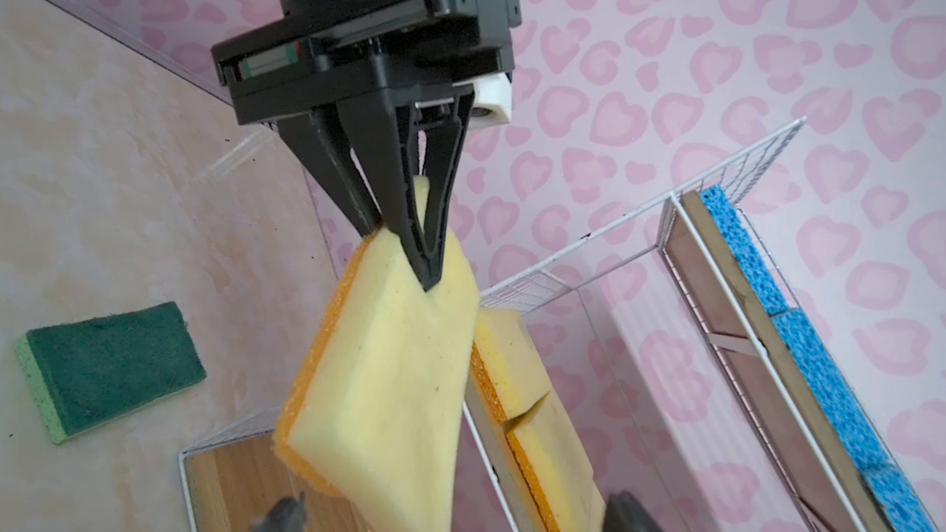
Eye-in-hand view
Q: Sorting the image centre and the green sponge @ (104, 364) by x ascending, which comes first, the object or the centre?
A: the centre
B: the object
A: B
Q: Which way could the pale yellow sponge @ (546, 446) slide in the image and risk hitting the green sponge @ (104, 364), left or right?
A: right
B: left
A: B
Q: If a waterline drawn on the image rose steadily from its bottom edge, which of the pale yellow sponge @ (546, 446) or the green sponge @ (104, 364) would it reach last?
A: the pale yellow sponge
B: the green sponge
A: B
